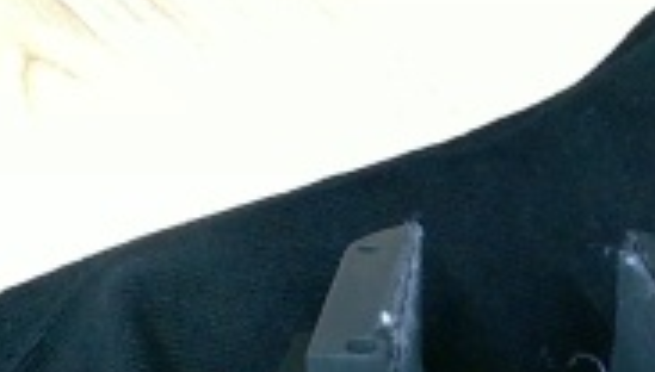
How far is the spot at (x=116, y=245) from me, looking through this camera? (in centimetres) approximately 12.2 centimeters
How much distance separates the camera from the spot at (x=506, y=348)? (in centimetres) approximately 9.6 centimeters
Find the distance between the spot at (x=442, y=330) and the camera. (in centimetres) approximately 9.9 centimeters
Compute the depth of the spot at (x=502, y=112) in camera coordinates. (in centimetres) approximately 13.6 centimeters
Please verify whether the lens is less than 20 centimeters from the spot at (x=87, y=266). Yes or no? yes
